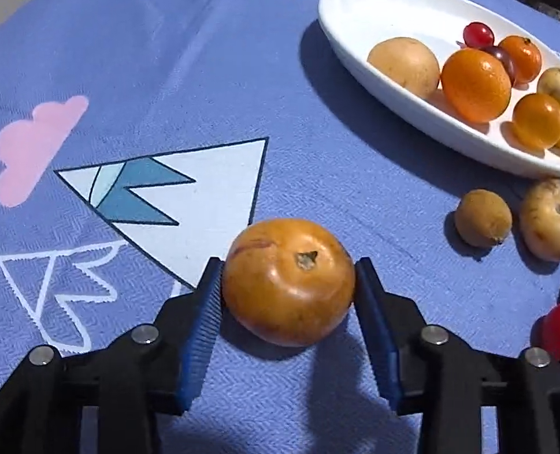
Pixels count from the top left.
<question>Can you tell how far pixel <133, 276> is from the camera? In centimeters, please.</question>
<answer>Approximately 13.4 cm.</answer>
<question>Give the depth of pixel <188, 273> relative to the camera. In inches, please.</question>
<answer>Estimated at 5.4 in.</answer>
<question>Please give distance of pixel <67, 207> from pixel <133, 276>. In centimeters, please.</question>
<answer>About 5.0 cm.</answer>
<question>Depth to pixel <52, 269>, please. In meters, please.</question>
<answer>0.130 m, roughly.</answer>
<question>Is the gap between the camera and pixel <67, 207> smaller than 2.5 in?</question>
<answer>no</answer>
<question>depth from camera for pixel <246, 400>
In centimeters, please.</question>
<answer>It's about 11.5 cm away.</answer>
